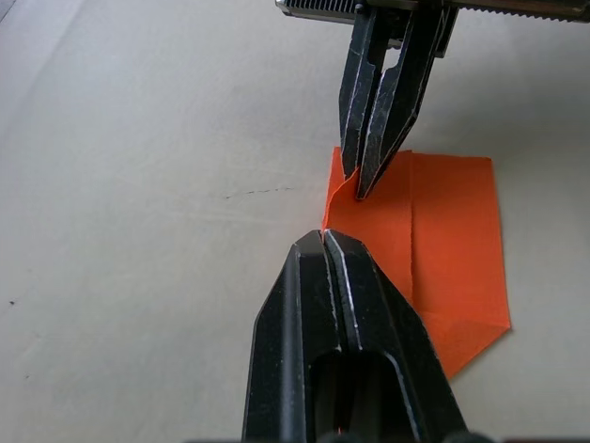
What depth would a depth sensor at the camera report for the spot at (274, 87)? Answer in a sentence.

It's roughly 20.4 centimetres from the lens.

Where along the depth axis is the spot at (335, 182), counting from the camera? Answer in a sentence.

Its depth is about 16.4 centimetres.

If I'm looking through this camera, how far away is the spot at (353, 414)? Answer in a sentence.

The depth is 6.1 centimetres.

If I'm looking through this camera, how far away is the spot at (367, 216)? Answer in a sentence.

I'd estimate 15.2 centimetres.

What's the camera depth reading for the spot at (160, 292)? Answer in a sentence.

It's roughly 14.9 centimetres from the lens.

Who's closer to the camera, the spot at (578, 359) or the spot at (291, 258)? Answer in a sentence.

The spot at (291, 258) is closer.

